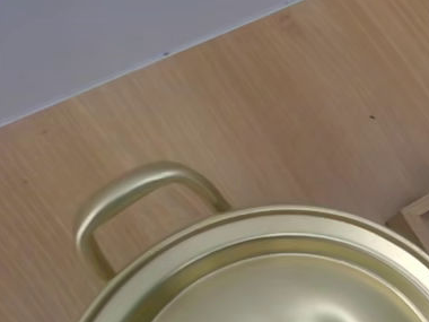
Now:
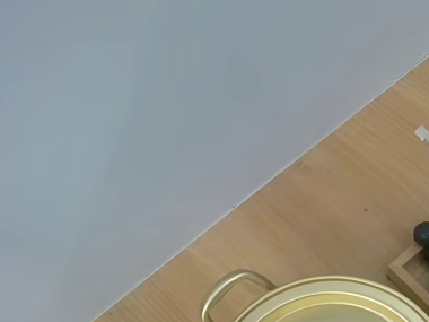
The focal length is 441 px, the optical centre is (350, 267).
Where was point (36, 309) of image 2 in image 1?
out of view
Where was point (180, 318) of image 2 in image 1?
[39, 216]
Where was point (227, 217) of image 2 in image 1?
[152, 68]
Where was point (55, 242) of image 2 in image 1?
out of view
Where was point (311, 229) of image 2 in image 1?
[285, 125]
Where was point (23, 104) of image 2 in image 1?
out of view
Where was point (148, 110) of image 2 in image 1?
out of view
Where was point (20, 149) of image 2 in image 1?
out of view
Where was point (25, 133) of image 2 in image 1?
out of view
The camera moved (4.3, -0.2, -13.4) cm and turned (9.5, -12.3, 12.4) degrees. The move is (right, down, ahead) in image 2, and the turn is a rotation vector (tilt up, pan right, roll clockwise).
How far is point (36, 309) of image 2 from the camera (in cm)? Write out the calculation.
Match in image 1: out of view, so can't triangulate
Estimated depth ≈ 33.3 cm
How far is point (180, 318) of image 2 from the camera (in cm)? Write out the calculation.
Match in image 1: (39, 216)
Lens distortion: too large to triangulate
Estimated depth ≈ 38.6 cm
